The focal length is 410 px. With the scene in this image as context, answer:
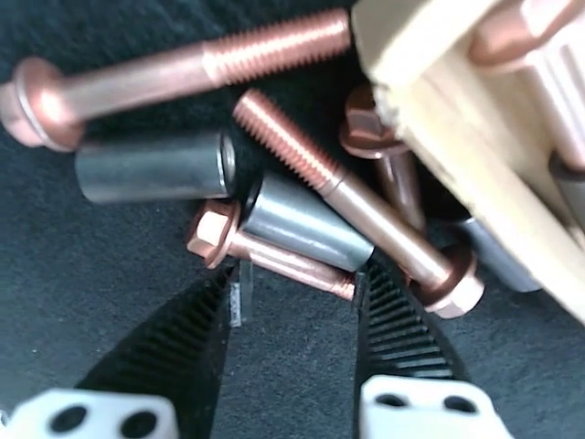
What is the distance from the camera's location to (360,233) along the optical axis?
0.119 m

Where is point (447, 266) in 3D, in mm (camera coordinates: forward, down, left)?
(119, 15, -47)

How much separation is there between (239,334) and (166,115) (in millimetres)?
82

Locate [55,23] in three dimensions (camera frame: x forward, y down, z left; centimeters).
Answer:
(10.5, -4.8, 5.8)

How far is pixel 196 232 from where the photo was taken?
4.60 inches

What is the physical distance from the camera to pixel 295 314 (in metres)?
0.145

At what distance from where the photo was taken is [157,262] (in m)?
0.134

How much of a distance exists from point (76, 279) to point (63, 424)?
7.9 cm

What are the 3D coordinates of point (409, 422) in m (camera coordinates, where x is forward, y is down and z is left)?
(0.070, 0.035, -0.021)

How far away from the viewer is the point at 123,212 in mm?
126

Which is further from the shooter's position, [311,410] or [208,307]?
[311,410]

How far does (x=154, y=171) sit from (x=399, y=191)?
65mm

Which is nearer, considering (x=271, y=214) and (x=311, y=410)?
(x=271, y=214)

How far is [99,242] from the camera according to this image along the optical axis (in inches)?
5.21

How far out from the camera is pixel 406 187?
0.368 feet

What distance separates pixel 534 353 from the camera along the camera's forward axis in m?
0.159

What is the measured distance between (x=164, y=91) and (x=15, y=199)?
6.5 centimetres

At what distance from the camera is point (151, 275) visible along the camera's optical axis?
0.448 ft

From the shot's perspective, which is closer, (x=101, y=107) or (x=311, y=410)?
(x=101, y=107)
